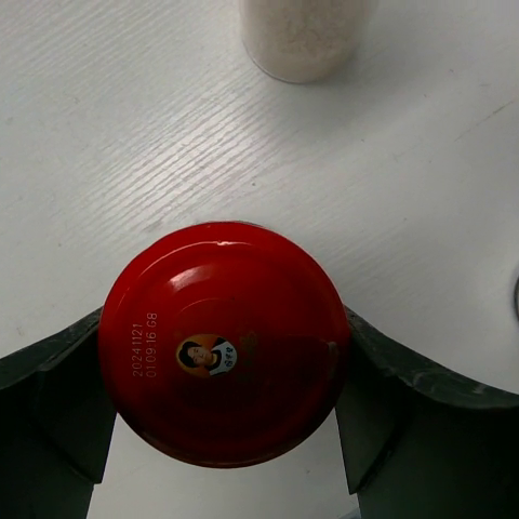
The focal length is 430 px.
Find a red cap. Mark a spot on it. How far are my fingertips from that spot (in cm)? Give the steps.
Where the fingertips would meet: pixel (228, 311), depth ≈ 14.9 cm
Red cap: pixel (224, 334), depth ≈ 10.4 cm
Forward = object depth − fingertip depth = 10.4 − 14.9 = -4.5 cm
Right of the fingertips ≈ 0.1 cm
Down from the fingertips ≈ 0.1 cm
Distance = √(forward² + right² + down²) = √((-4.5)² + 0.1² + 0.1²) = 4.5 cm
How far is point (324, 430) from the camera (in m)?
0.249
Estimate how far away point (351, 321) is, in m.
0.120
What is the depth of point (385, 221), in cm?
23.7
